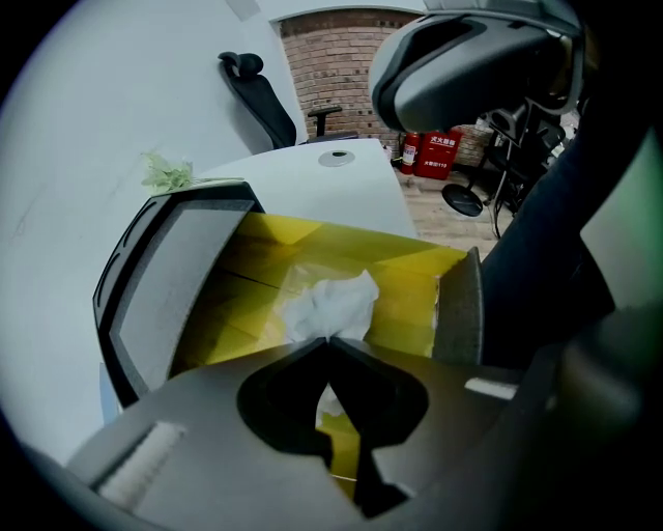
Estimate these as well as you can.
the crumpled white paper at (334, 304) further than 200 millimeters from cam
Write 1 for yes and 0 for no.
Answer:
0
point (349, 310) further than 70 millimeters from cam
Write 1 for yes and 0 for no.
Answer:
1
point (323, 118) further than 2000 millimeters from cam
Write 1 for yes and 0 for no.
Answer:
0
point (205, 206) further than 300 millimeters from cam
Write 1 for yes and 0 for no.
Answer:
0
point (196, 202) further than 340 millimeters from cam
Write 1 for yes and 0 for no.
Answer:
0
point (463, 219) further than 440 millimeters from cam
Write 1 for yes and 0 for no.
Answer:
1
